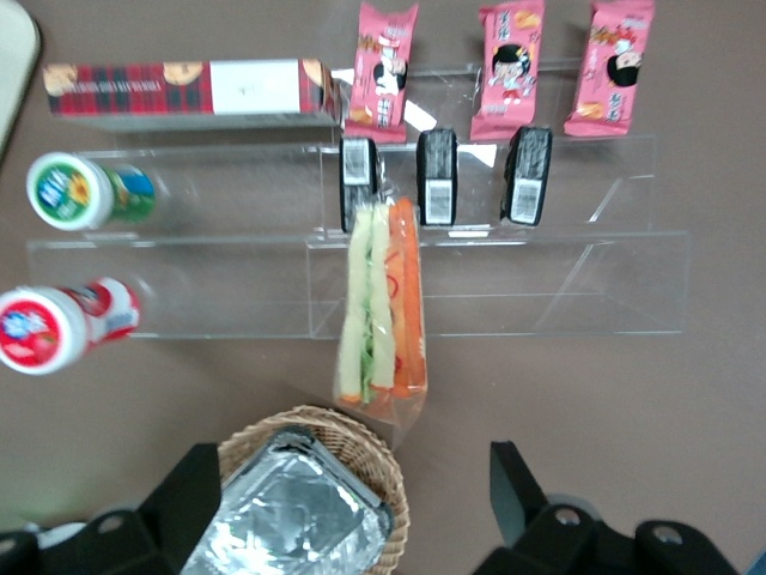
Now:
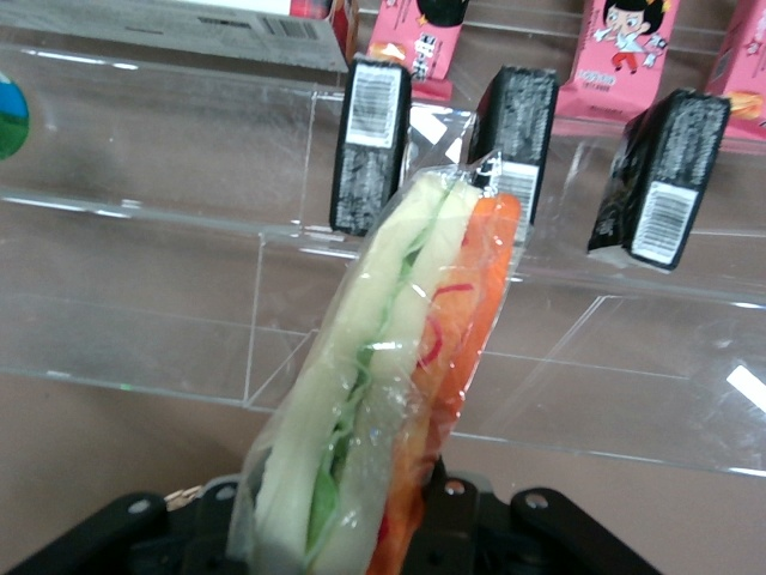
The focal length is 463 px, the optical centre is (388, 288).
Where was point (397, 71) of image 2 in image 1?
[366, 141]
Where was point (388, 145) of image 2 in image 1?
[367, 182]
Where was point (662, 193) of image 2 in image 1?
[522, 184]
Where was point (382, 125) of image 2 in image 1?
[362, 171]
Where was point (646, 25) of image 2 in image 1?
[520, 71]
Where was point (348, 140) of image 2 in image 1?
[345, 182]
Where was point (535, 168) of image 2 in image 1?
[449, 181]
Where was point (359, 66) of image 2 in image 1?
[345, 141]
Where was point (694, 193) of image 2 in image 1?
[540, 181]
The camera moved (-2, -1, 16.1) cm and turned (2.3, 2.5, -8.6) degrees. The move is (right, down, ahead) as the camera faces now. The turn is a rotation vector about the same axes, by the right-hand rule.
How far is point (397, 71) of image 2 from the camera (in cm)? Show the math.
Same point in image 1: (366, 141)
Lens distortion: small
Without the rotation = (366, 141) rotated by (-2.3, -2.5, 8.6) degrees = (367, 158)
Parallax in y = 158 - 71 = 87 px
Pixels from centre = 158 - 288 = -130 px
Depth = (focal length · move down - pixels from centre · move ahead) / parallax = (463 · (-1) - (-130) · 16.1) / 87 = (-463 - (-2093)) / 87 = 1630 / 87 = 18.7 cm
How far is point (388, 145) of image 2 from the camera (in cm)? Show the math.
Same point in image 1: (367, 182)
Lens distortion: small
Without the rotation = (367, 182) rotated by (-2.3, -2.5, 8.6) degrees = (362, 198)
Parallax in y = 198 - 145 = 53 px
Pixels from centre = 198 - 288 = -90 px
Depth = (focal length · move down - pixels from centre · move ahead) / parallax = (463 · (-1) - (-90) · 16.1) / 53 = (-463 - (-1449)) / 53 = 986 / 53 = 18.6 cm
